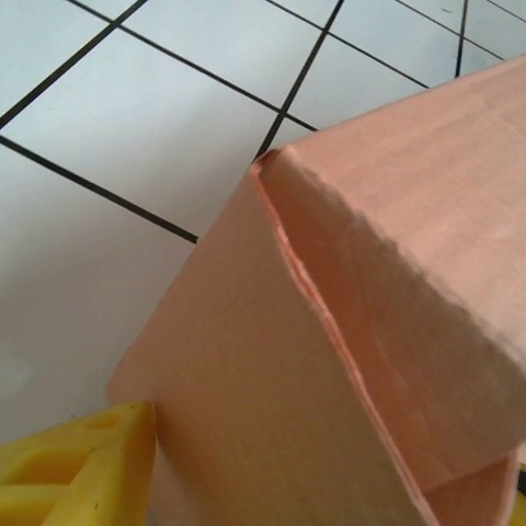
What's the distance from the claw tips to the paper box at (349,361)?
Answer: approx 4.8 centimeters
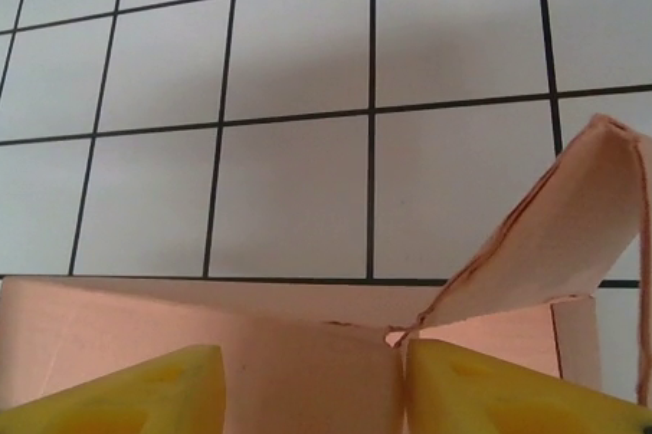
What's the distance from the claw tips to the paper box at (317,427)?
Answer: approx 2.4 centimeters
